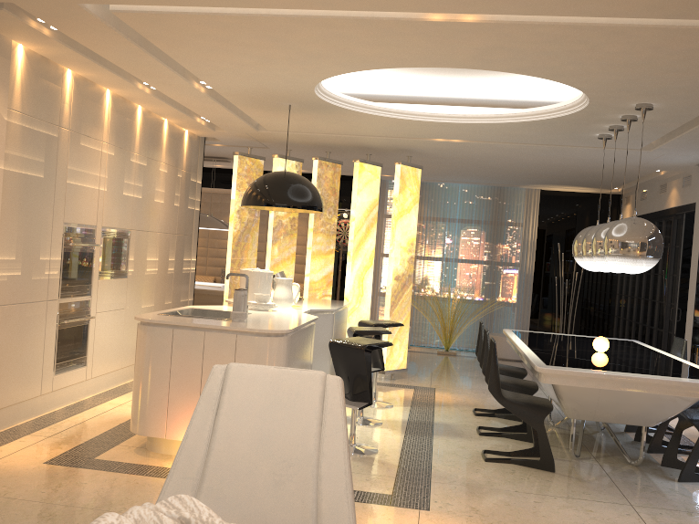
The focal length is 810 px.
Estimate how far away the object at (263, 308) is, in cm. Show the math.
Edges: (248, 308), (274, 307)
Physical size ≈ 21.2 cm
Size in the image = √((274 - 248)² + (308 - 307)²) = 26 px
Distance from the camera = focal length · physical size / size in the image = 810 · 21.2 / 26 = 660.5 cm
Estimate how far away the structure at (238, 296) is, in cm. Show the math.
Edges: (236, 272), (243, 320)
Physical size ≈ 34.8 cm
Size in the image = √((243 - 236)² + (320 - 272)²) = 49 px
Distance from the camera = focal length · physical size / size in the image = 810 · 34.8 / 49 = 575.3 cm
